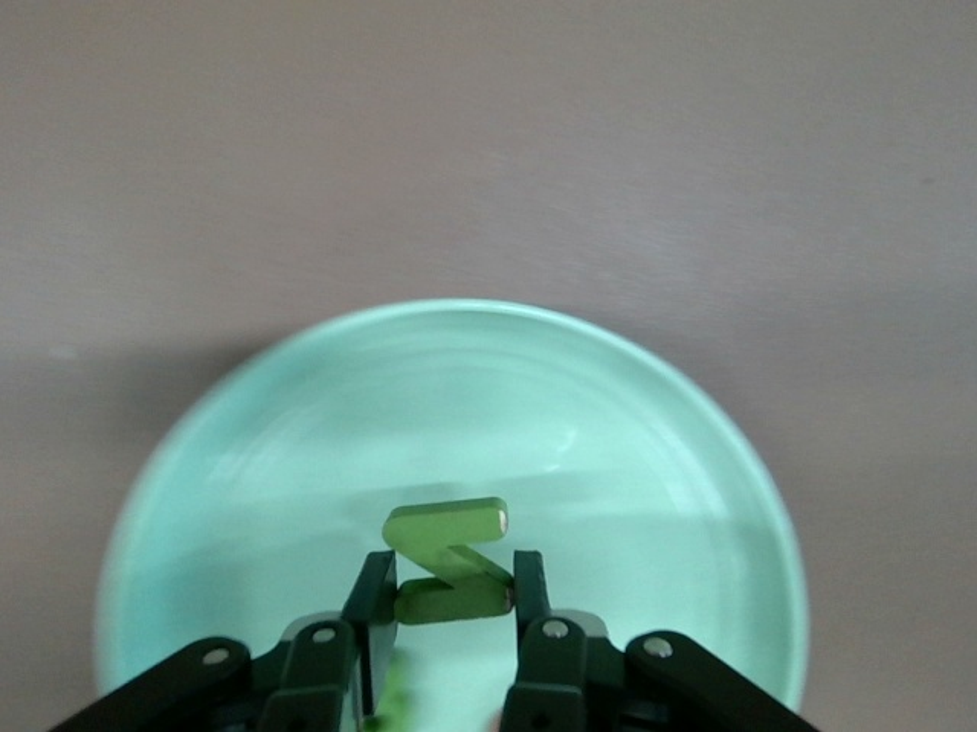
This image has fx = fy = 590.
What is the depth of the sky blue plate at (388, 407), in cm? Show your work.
Physical size ~ 18.1 cm
Edge pixels: (133, 491), (782, 507)
Size in the image = sqrt((782 - 133)**2 + (507 - 491)**2) = 649 px
Distance = focal length * physical size / size in the image = 590 * 18.1 / 649 = 16.5 cm
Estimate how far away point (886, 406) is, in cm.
18.8
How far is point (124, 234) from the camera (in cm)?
17.7
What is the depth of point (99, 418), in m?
0.18
